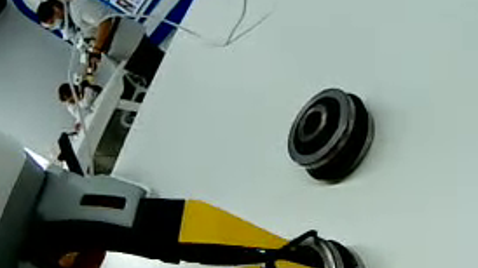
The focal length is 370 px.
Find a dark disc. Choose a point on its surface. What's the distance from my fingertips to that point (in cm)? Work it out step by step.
Where the fingertips would meet: at (279, 260), depth ≈ 12.5 cm
Dark disc: at (330, 133), depth ≈ 16.4 cm
Ahead = object depth - fingertip depth = 16.4 - 12.5 = 3.9 cm
Right of the fingertips ≈ 2.4 cm
Down from the fingertips ≈ -4.3 cm
Distance = √(ahead² + right² + down²) = √(3.9² + 2.4² + (-4.3)²) = 6.3 cm
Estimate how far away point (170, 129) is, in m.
0.46
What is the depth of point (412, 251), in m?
0.12
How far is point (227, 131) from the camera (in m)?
0.31
